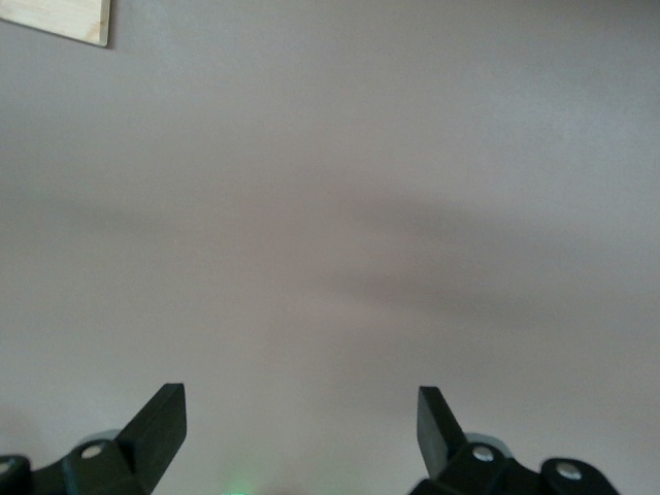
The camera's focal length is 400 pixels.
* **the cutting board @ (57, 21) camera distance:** 408 millimetres
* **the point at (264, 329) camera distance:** 548 millimetres
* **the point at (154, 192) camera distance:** 481 millimetres
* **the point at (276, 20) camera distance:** 424 millimetres
